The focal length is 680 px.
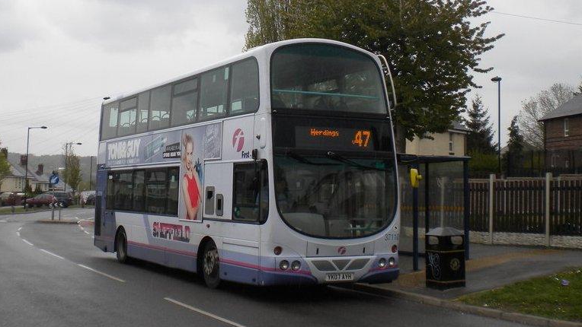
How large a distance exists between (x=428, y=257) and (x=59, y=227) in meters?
28.7

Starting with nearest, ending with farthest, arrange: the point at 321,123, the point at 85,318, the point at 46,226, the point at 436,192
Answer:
the point at 85,318 < the point at 321,123 < the point at 436,192 < the point at 46,226

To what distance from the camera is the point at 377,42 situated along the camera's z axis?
1917 centimetres

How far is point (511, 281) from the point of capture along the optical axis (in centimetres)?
1290

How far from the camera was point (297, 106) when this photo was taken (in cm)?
1194

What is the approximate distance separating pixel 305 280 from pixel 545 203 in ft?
29.1

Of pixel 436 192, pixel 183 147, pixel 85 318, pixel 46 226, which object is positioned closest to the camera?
pixel 85 318

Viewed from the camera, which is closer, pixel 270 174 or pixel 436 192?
pixel 270 174

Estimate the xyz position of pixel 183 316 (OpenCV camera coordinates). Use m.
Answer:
(-1.64, 2.34, 10.30)

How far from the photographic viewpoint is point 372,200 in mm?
12239

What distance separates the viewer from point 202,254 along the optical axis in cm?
1401

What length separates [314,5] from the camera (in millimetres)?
20200

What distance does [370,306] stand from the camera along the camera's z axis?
11.8 metres

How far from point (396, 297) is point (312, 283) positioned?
199 cm

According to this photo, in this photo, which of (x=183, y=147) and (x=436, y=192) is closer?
(x=183, y=147)

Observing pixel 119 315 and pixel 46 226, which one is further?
pixel 46 226

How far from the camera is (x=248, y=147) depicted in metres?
12.2

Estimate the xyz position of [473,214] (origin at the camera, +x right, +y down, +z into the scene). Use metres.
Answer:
(5.37, 1.49, 20.25)

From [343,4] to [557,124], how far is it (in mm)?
45148

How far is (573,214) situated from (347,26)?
25.4 ft

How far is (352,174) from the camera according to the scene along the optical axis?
39.5ft

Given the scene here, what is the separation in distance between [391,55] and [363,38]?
0.94m

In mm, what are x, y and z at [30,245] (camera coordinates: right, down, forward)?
(-9316, 2929, 23841)
